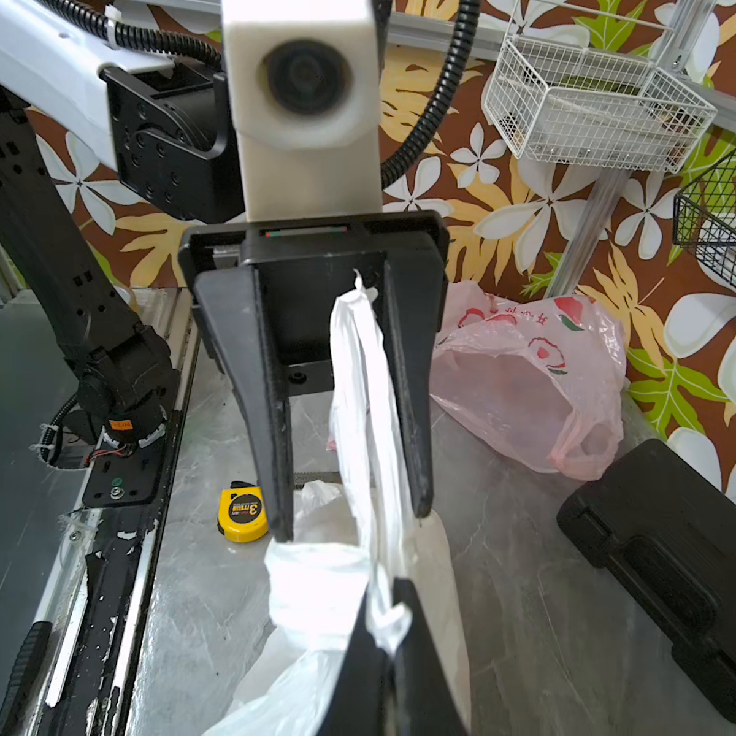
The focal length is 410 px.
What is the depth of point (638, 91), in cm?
65.0
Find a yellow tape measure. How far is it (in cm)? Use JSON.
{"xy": [243, 525], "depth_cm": 44.5}
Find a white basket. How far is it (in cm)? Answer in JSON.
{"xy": [562, 103], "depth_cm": 50.2}
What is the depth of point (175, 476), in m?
0.50
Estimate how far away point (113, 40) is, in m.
0.23
